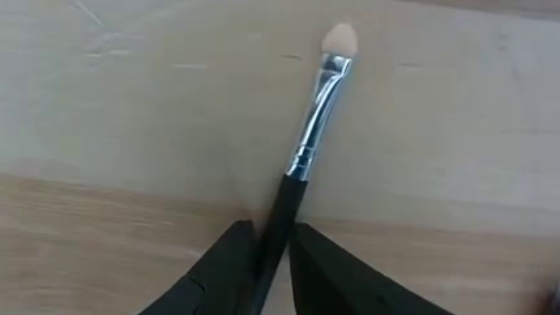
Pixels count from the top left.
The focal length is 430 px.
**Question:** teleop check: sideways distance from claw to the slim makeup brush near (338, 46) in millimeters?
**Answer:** right: 14

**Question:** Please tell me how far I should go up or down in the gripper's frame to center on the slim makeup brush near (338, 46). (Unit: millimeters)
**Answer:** up: 47

